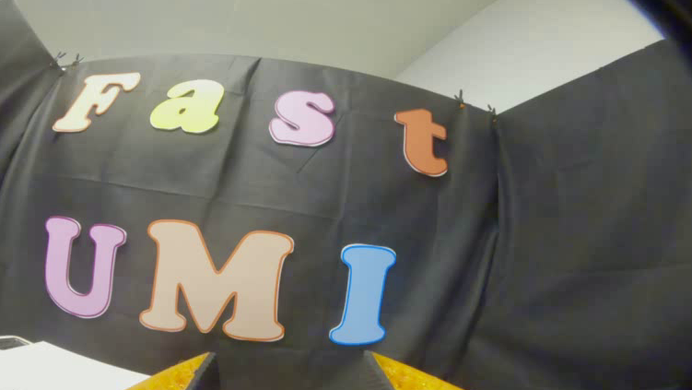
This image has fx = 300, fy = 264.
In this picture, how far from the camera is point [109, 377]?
31.4 cm.
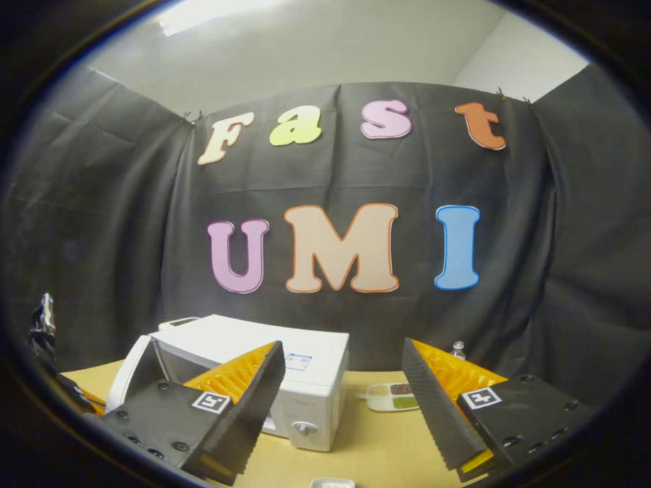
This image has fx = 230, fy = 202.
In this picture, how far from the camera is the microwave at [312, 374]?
33.6 cm.
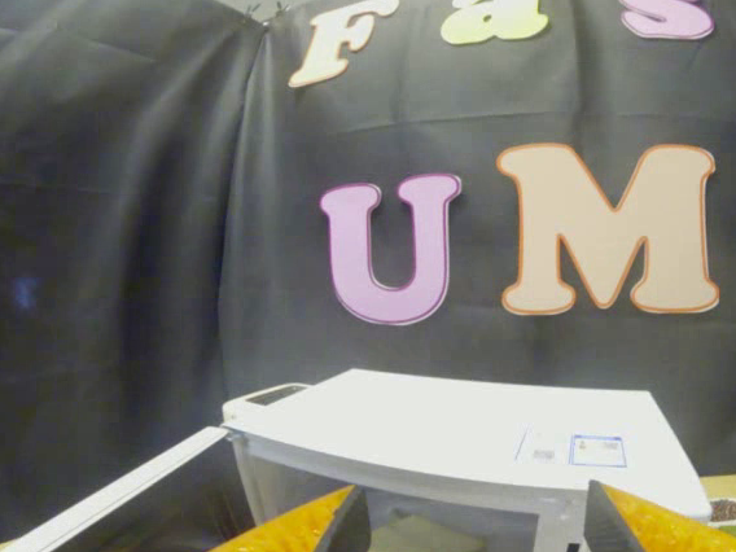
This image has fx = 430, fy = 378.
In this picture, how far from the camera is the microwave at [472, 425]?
37.0 cm.
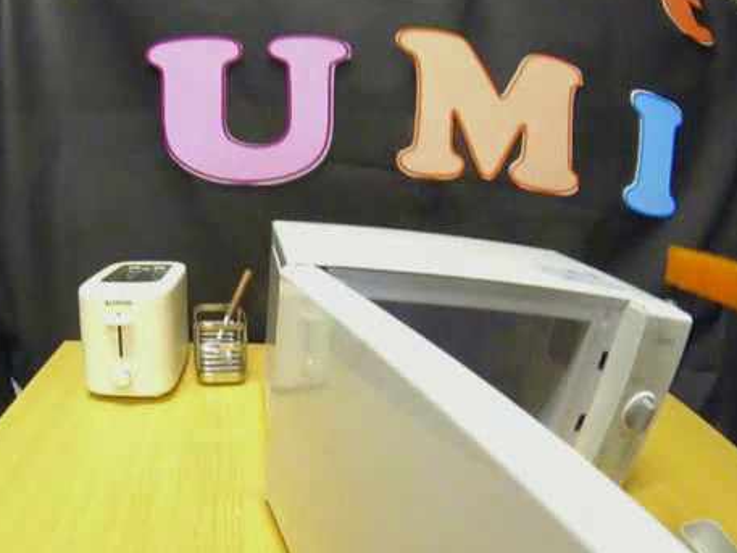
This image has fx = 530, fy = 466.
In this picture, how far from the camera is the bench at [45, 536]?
30.1 cm.
